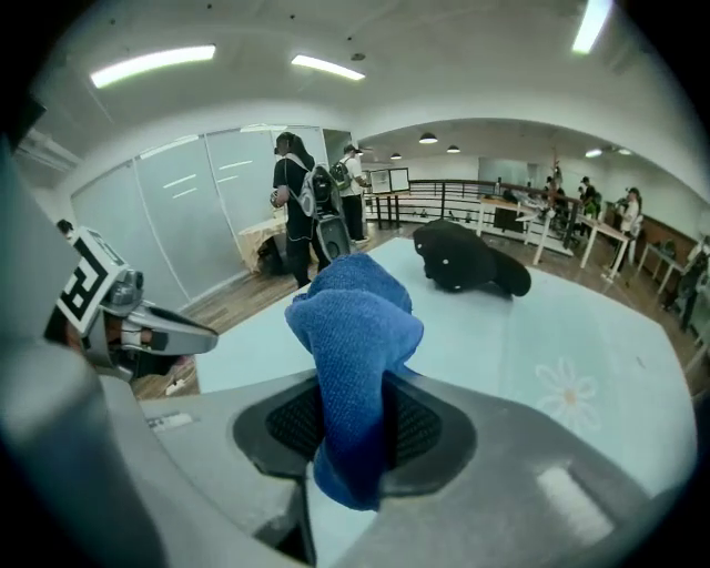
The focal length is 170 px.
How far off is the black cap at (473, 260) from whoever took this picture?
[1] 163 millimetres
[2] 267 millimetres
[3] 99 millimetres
[2] 267 millimetres

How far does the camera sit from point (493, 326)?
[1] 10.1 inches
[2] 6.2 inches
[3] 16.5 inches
[1] 10.1 inches

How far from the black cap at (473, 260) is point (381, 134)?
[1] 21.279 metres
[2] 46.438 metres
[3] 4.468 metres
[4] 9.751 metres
[3] 4.468 metres

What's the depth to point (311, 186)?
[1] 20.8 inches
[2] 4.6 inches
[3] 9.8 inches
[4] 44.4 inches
[4] 44.4 inches

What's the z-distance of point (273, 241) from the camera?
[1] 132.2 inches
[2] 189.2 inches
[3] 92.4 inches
[3] 92.4 inches

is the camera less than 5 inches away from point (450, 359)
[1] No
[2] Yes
[1] No

